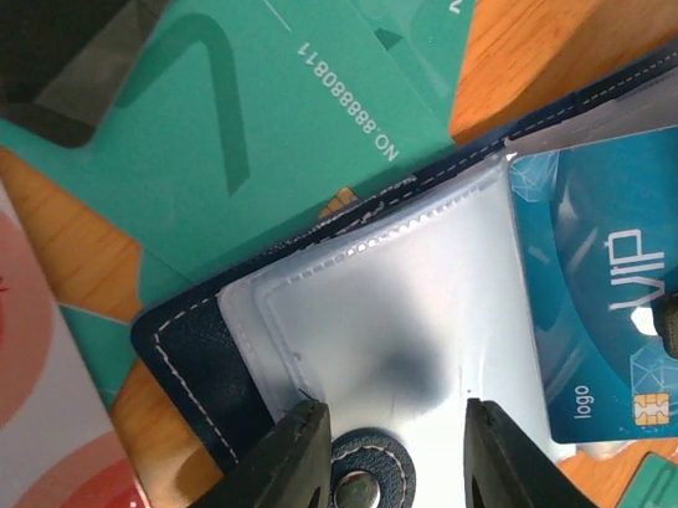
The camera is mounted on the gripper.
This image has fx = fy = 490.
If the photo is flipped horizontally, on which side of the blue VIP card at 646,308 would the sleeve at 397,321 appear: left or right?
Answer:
right
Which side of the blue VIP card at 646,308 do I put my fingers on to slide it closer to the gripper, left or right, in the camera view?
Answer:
right
